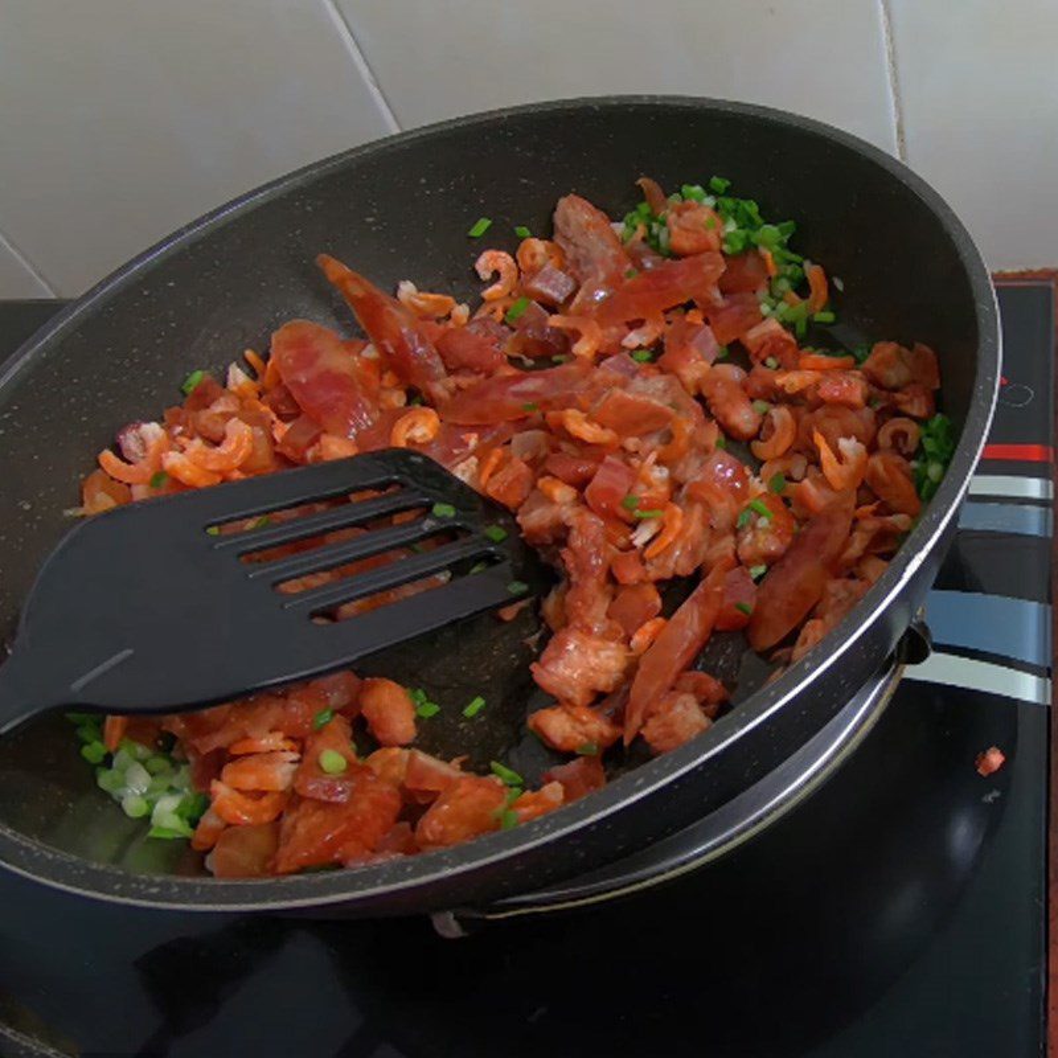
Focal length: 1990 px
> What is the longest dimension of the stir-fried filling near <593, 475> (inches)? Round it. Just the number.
9
